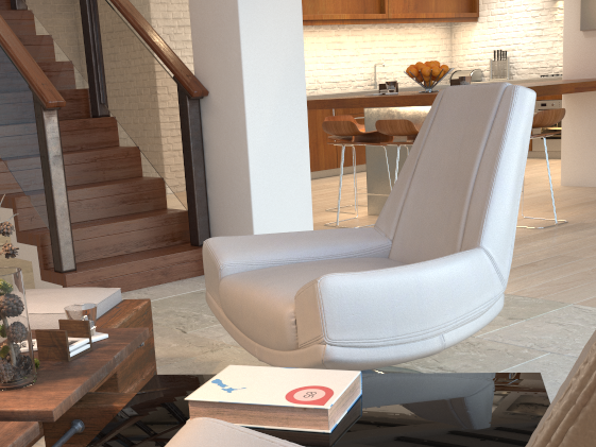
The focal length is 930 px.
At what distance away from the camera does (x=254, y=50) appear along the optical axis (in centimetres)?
509

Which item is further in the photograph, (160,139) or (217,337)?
(160,139)

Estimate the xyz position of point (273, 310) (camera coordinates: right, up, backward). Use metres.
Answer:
(-0.07, -0.26, -2.76)

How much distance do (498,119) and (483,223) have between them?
350 mm

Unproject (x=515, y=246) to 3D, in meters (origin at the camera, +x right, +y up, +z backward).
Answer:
(1.31, -0.15, -5.70)

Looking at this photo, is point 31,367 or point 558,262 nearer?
point 31,367

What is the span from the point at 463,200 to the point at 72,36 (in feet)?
13.0

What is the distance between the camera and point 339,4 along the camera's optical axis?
10.8m

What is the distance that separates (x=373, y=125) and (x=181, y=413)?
5.45m

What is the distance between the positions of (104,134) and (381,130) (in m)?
1.89

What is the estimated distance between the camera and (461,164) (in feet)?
10.2

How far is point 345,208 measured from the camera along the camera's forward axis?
792 centimetres

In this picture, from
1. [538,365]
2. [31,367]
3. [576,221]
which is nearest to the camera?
[31,367]

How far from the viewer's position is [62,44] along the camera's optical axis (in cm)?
637

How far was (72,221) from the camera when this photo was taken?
536 centimetres

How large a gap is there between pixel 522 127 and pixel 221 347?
1535mm

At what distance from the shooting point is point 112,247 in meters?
5.26

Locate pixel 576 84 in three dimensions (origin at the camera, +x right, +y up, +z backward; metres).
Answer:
(1.95, 0.96, -6.80)

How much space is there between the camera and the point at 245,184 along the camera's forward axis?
5.16m

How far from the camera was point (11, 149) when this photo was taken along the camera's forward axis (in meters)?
5.16

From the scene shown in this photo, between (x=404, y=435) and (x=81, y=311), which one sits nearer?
(x=404, y=435)

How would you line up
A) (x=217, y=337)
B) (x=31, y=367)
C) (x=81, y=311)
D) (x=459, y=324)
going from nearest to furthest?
1. (x=31, y=367)
2. (x=81, y=311)
3. (x=459, y=324)
4. (x=217, y=337)

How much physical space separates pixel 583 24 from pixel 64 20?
4390mm
